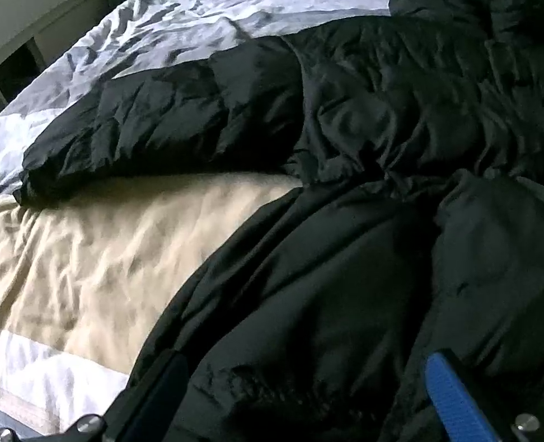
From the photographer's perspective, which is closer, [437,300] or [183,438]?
[183,438]

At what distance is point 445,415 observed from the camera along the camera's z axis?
0.273 feet

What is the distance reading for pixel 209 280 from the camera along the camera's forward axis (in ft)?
0.57

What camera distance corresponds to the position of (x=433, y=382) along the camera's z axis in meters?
0.10

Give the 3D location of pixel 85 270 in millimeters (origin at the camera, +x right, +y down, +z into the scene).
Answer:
(-166, 39, 272)

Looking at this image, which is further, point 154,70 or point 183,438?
point 154,70

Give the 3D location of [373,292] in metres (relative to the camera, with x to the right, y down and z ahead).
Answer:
(0.044, 0.031, 0.142)

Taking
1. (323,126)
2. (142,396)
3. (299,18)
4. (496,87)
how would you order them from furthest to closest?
(299,18) → (496,87) → (323,126) → (142,396)

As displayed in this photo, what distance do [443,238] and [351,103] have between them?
137 mm

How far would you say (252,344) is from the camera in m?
0.14

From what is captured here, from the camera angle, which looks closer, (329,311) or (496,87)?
(329,311)

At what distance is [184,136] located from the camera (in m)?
0.28

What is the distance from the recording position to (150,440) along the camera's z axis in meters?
0.07

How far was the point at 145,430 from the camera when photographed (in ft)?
0.24

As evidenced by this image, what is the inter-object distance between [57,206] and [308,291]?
1.046 ft

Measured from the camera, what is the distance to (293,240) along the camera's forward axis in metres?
0.17

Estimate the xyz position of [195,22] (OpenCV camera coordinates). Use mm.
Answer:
(-171, -421, 631)

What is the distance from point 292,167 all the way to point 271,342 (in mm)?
164

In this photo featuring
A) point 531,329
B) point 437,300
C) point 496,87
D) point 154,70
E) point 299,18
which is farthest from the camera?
point 299,18

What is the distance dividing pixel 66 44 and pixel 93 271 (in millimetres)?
1628

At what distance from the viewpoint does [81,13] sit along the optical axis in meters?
1.30

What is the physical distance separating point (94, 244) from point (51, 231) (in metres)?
0.08

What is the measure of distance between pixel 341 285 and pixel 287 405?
0.185 ft
